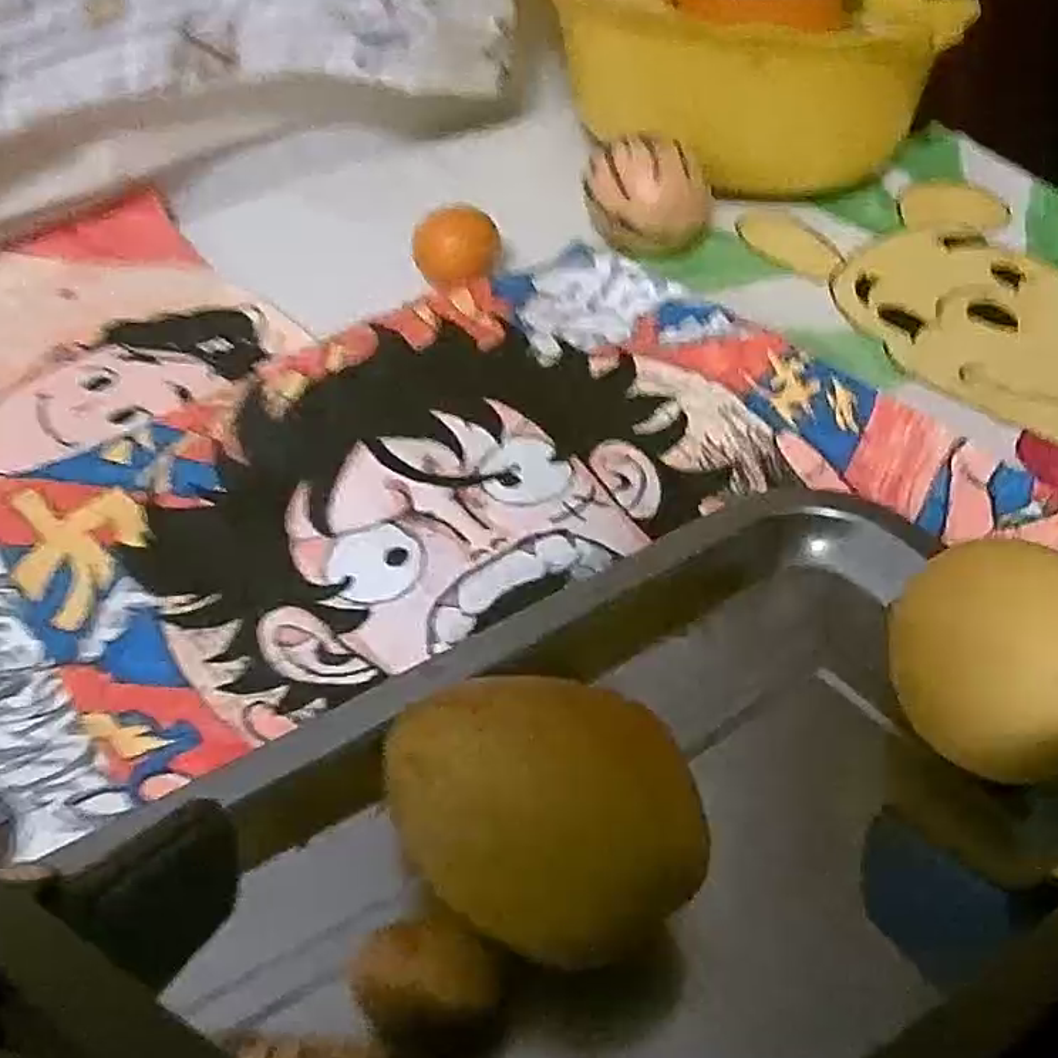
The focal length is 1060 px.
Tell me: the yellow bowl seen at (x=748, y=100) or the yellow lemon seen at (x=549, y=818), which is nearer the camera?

yellow lemon

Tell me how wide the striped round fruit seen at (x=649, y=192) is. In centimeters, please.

5.1

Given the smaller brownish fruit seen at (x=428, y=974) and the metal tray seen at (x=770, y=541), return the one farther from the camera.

metal tray

